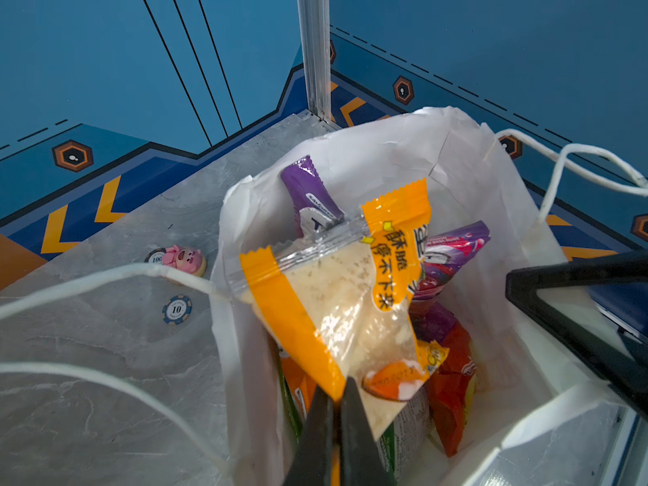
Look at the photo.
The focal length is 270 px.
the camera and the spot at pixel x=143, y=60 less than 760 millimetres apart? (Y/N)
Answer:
Y
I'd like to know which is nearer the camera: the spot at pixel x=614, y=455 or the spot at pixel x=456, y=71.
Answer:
The spot at pixel x=614, y=455
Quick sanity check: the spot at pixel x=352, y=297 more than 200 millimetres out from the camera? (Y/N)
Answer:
N
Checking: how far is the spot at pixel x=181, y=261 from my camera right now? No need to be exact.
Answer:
Approx. 404 millimetres
